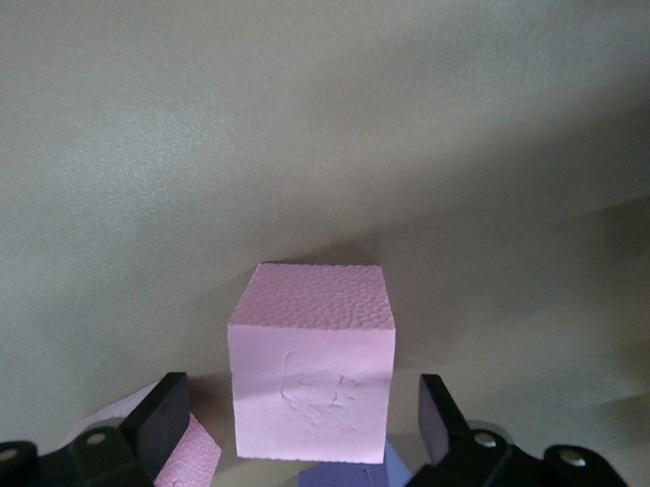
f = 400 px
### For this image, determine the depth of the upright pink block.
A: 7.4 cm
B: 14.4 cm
B

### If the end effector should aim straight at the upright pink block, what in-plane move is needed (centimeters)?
0.5 cm to the right and 1.9 cm up.

